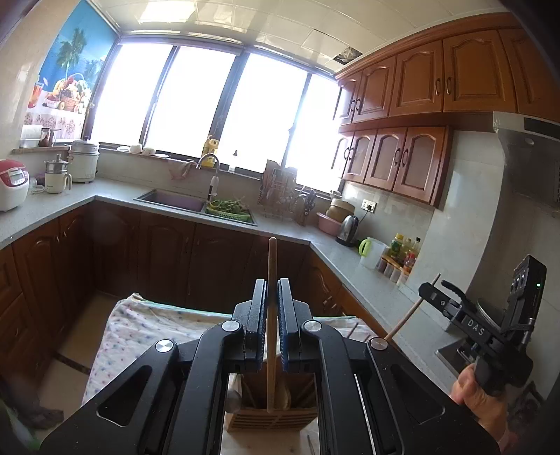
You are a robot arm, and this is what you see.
**Question:** Estimate how far from the lens the spot at pixel [269, 68] is. I need it in feet. Number only.
**Answer:** 5.3

**Question:** Which is farther from the spot the photo was taken from, the spot at pixel [268, 204] or the spot at pixel [287, 386]?
**Answer:** spot at pixel [268, 204]

**Question:** Which one is deeper in the image, the spot at pixel [274, 131] or the spot at pixel [126, 229]?
**Answer:** spot at pixel [274, 131]

